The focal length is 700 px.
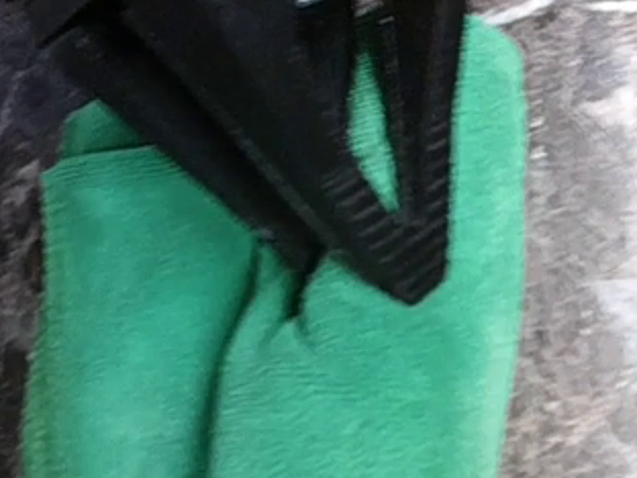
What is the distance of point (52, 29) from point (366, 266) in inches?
2.91

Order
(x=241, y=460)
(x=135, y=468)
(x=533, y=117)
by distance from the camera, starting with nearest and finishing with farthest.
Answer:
(x=241, y=460), (x=135, y=468), (x=533, y=117)

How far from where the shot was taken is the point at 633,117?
18.2 cm

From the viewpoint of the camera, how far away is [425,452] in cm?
11.9

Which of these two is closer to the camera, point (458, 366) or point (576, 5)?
point (458, 366)

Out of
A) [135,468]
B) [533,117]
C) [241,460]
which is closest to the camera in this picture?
[241,460]

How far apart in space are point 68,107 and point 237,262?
0.085m

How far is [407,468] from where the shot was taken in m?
0.117

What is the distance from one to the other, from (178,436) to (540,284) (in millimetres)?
99

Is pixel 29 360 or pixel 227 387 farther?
pixel 29 360

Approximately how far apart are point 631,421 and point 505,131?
0.271ft

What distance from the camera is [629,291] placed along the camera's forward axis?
6.82 inches

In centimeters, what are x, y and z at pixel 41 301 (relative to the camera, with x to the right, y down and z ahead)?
(-8.2, 1.8, 19.6)

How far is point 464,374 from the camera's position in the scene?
126 mm

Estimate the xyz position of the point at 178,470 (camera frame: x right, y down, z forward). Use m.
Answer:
(-0.033, 0.055, 0.159)

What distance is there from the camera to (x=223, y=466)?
12.6cm

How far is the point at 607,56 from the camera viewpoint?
0.187m

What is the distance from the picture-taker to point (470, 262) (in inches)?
5.43

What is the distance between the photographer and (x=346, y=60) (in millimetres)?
140

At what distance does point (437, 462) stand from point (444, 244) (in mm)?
42

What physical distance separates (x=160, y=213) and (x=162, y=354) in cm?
3.6

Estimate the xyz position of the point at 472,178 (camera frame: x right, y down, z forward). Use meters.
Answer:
(0.032, -0.012, 0.142)

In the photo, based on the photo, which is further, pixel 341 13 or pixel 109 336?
pixel 109 336
